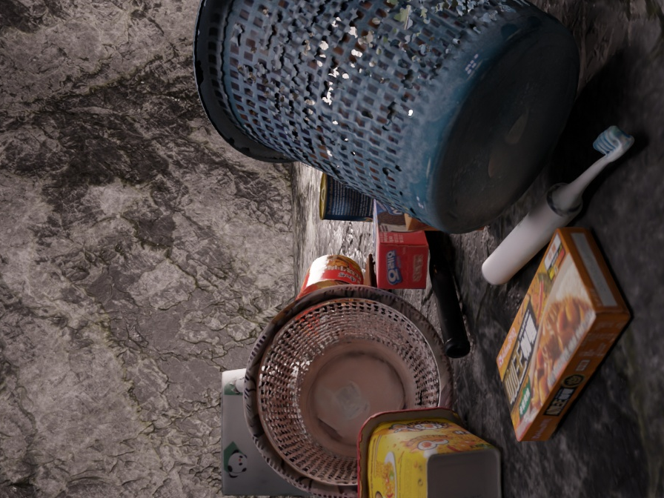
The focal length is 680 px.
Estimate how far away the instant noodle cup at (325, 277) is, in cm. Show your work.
Edge pixels: (296, 297), (364, 281)
Physical size across the line of sight ≈ 12.7 cm
Apparent size = sqrt((364 - 296)^2 + (297 - 281)^2) = 70 px
Distance = focal length * physical size / apparent size = 680 * 12.7 / 70 = 123.4 cm
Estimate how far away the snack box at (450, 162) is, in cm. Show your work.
Edge pixels: (469, 100), (469, 232)
Physical size across the line of sight ≈ 12.2 cm
Apparent size = 232 - 100 = 132 px
Distance = focal length * physical size / apparent size = 680 * 12.2 / 132 = 62.8 cm
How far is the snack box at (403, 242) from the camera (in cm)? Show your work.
Edge pixels: (388, 206), (390, 290)
Physical size across the line of sight ≈ 10.0 cm
Apparent size = sqrt((390 - 388)^2 + (290 - 206)^2) = 84 px
Distance = focal length * physical size / apparent size = 680 * 10.0 / 84 = 81.0 cm
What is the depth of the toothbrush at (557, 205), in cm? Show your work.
Edge pixels: (626, 133), (488, 283)
Physical size across the line of sight ≈ 14.4 cm
Apparent size = sqrt((626 - 488)^2 + (283 - 133)^2) = 204 px
Distance = focal length * physical size / apparent size = 680 * 14.4 / 204 = 48.0 cm
